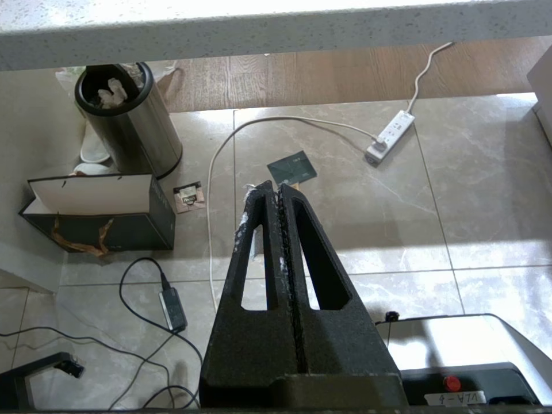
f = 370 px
Tell me the distance from the camera to the desk at pixel <160, 23>. Answer in m.
~0.282 m
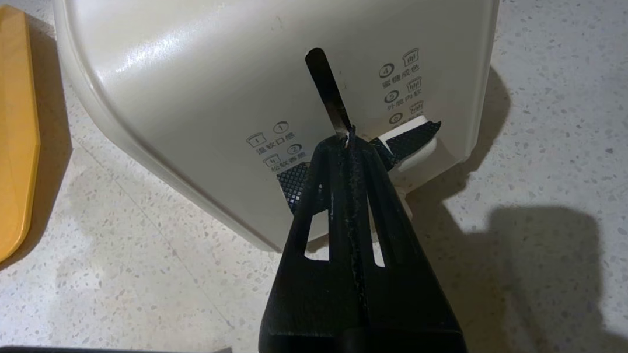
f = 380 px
Tell me the distance from the camera to the spot at <88, 339>. Answer in m.
~0.243 m
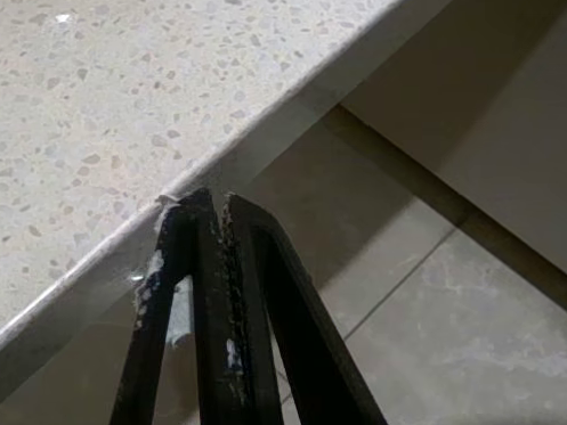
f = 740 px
Tell me the distance from the camera to the spot at <510, 141>. Answer in m.
~0.960 m
